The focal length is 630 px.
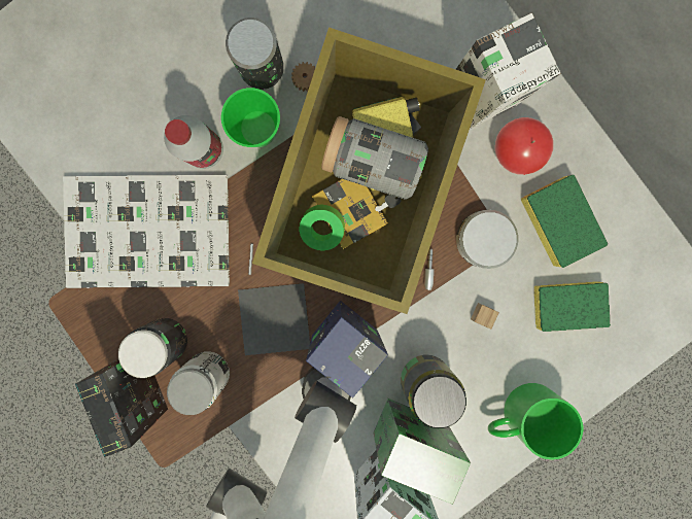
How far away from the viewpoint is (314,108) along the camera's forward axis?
0.785 meters

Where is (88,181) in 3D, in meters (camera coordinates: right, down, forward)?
(-0.378, -0.114, 0.916)

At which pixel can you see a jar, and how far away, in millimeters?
(198, 383), 817 millimeters

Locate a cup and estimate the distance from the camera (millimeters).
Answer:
[250,117], 925 millimeters

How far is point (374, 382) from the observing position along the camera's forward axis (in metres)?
0.948

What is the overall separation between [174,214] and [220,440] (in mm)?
1058

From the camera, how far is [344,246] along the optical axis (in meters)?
0.906

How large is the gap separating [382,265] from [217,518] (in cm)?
41.4

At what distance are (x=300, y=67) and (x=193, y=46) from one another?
0.536 feet

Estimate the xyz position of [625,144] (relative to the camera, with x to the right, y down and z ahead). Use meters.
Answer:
(0.470, -0.193, 1.061)

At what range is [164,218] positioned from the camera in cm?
92.0

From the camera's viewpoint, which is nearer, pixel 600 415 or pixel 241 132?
pixel 241 132

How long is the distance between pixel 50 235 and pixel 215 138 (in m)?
1.107

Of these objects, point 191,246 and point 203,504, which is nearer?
point 191,246

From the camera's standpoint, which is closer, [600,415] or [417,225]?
[417,225]

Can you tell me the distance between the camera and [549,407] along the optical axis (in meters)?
0.949

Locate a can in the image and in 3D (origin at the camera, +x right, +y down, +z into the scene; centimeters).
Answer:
(254,53), at (-11.7, -26.5, 80.5)

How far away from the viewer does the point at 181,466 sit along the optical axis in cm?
179.7

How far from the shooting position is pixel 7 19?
91.7cm

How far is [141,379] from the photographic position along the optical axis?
2.897ft
